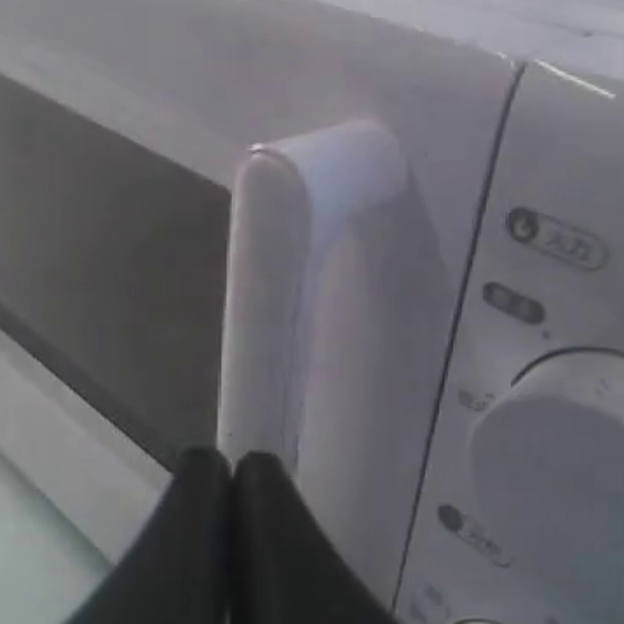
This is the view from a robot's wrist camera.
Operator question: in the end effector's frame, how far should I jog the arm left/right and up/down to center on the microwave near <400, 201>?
right 0.033m; up 0.030m
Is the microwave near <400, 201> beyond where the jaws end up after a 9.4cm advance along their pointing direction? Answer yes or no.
no
